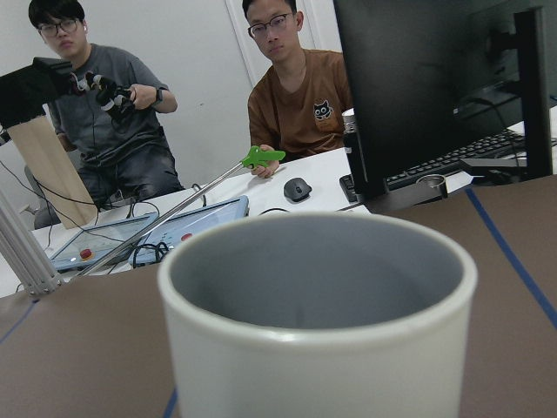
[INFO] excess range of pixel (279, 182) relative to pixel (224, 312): 42.5 inches.
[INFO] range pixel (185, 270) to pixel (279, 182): 43.5 inches.
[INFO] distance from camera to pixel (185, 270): 5.3 inches.
